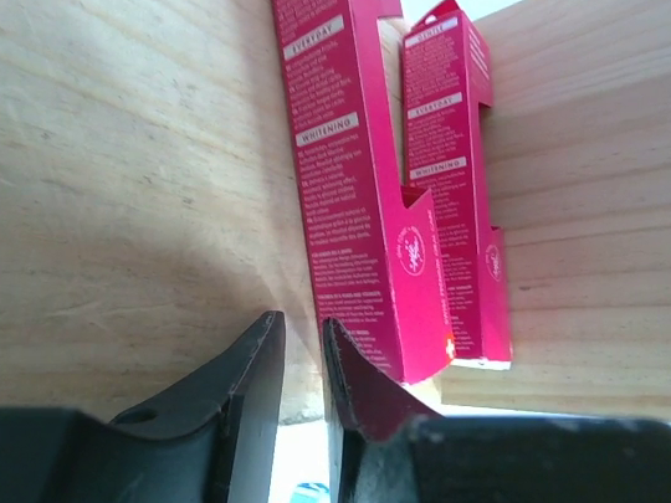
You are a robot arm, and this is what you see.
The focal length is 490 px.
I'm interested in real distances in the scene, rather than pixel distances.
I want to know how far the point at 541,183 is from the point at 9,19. 207 mm
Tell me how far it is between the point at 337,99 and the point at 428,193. 48 mm
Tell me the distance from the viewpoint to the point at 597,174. 214 mm
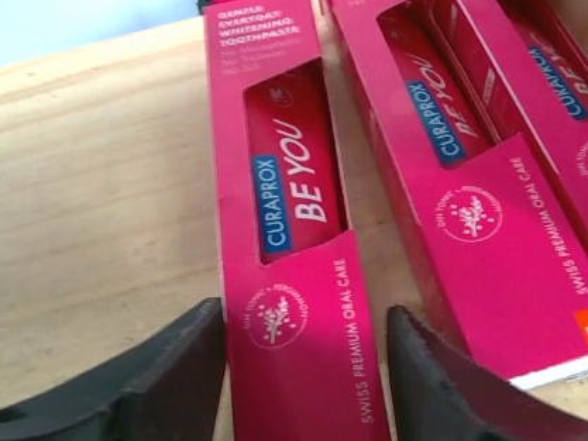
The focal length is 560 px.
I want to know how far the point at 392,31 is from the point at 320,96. 31 mm
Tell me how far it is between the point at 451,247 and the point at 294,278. 40 mm
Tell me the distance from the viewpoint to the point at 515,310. 126 mm
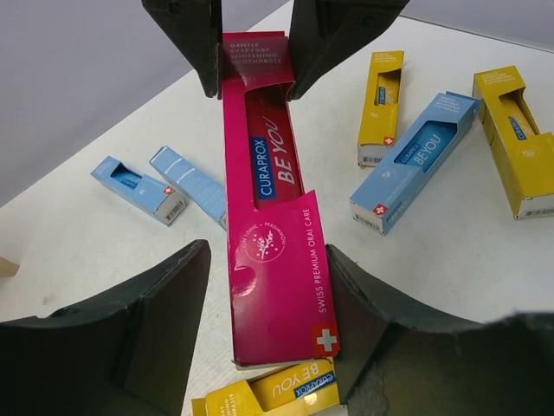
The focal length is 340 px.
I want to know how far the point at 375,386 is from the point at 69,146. 676 mm
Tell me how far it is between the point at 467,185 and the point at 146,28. 555 mm
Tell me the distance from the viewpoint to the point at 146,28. 573 mm
